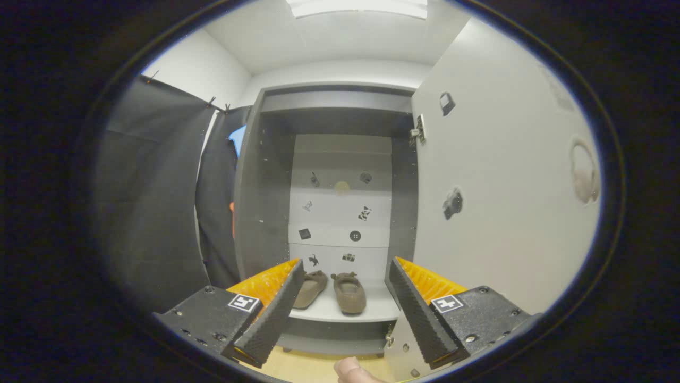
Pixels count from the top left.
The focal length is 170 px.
| sensor-to-point 363,203 distance | 54.6 centimeters |
| closest between the shoe cabinet at 265,213 and the metal hinge at 418,131 | The metal hinge |
| point 321,180 z-depth | 55.3 centimeters |
| distance camera to point 312,103 | 32.1 centimeters |
| estimated depth of point 327,204 | 54.6 centimeters |
| point 235,167 depth (from camera) | 78.9 centimeters |
